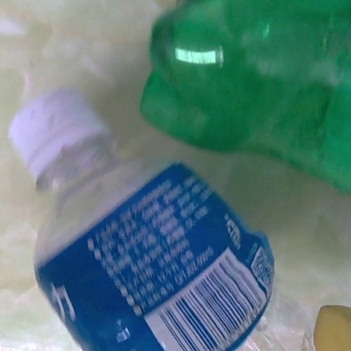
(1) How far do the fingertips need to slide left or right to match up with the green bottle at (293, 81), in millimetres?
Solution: 33 millimetres right.
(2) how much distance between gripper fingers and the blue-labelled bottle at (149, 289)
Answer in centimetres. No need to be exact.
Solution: 2 centimetres.
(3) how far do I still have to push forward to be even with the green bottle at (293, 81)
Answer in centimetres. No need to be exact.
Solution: 1 centimetre.
